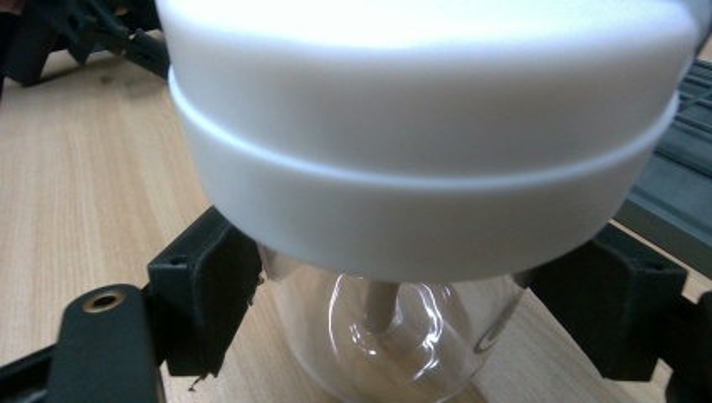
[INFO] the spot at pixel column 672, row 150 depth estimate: 6.6 inches
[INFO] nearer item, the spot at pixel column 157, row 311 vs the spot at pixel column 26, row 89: the spot at pixel column 157, row 311
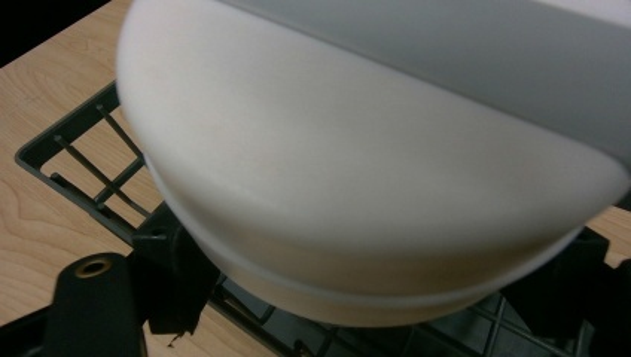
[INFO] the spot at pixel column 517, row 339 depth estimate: 6.4 inches
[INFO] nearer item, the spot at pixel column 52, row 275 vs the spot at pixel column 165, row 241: the spot at pixel column 165, row 241
